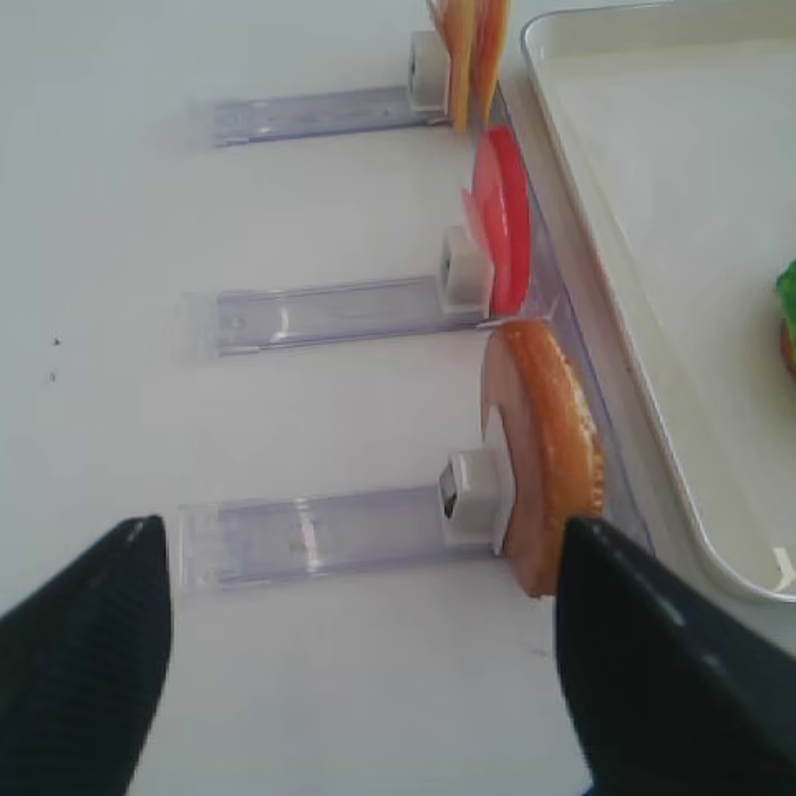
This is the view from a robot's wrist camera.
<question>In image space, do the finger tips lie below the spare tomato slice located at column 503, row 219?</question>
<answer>yes</answer>
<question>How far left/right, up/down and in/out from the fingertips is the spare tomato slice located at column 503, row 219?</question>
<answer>6.1 centimeters right, 0.3 centimeters up, 22.8 centimeters forward</answer>
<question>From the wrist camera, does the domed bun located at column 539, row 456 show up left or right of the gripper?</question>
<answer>right</answer>
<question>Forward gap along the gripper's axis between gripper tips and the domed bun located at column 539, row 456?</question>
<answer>roughly 11.8 centimeters</answer>
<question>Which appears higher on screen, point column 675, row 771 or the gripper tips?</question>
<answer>the gripper tips</answer>
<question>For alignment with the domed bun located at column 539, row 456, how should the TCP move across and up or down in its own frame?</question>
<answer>5.6 centimeters right, 4.7 centimeters down</answer>
